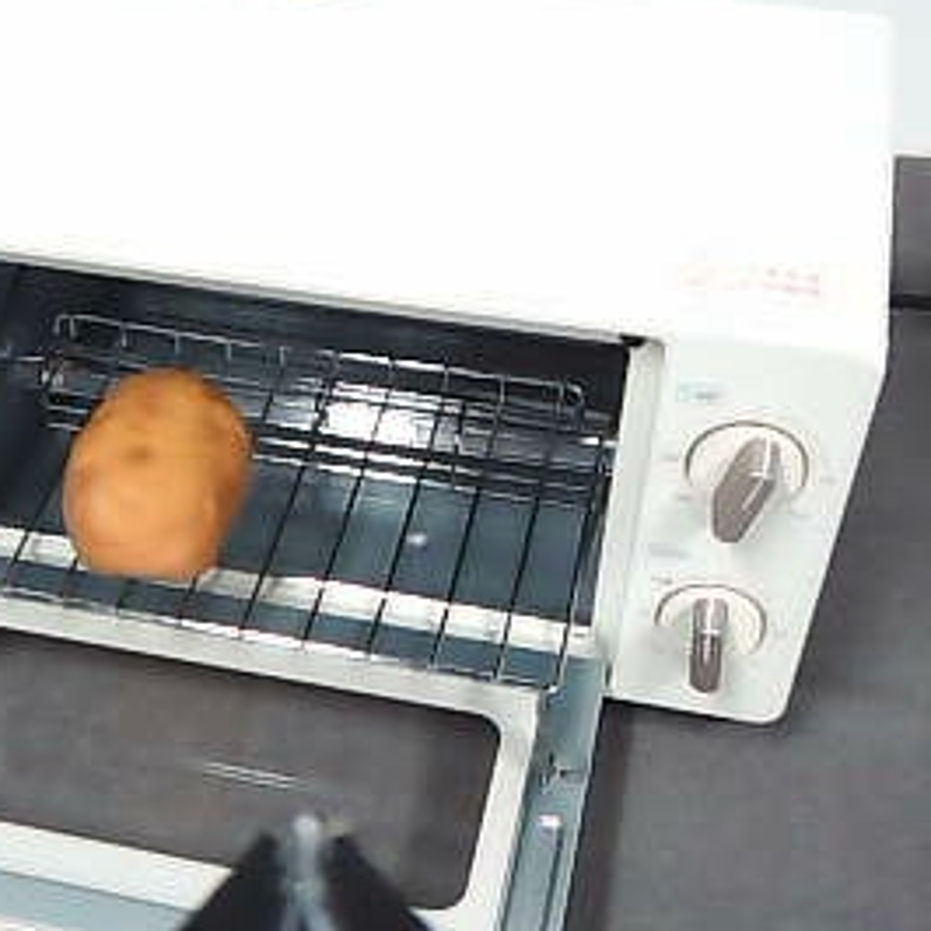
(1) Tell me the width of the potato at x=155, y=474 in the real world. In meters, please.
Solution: 0.063 meters
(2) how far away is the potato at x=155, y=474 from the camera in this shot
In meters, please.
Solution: 0.533 meters
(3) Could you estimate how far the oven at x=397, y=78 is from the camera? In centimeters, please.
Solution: 56.8 centimeters
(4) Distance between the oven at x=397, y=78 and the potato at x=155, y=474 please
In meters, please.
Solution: 0.170 meters
